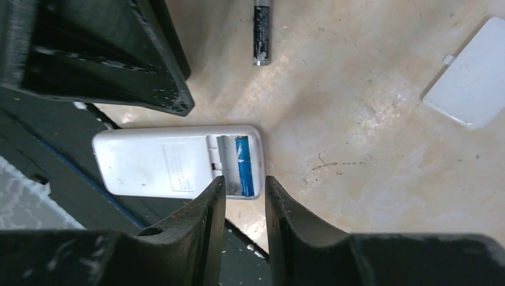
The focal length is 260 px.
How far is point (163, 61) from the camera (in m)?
0.120
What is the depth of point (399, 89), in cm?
14.8
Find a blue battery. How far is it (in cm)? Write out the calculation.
Pixel: (240, 140)
Endpoints: (241, 135), (247, 196)
Size in pixels = √((247 - 241)² + (196 - 135)²) = 61 px
Actual size ≈ 4.3 cm
Depth = focal length × actual size / size in pixels = 260 × 4.3 / 61 = 18.3 cm
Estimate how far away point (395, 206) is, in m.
0.173
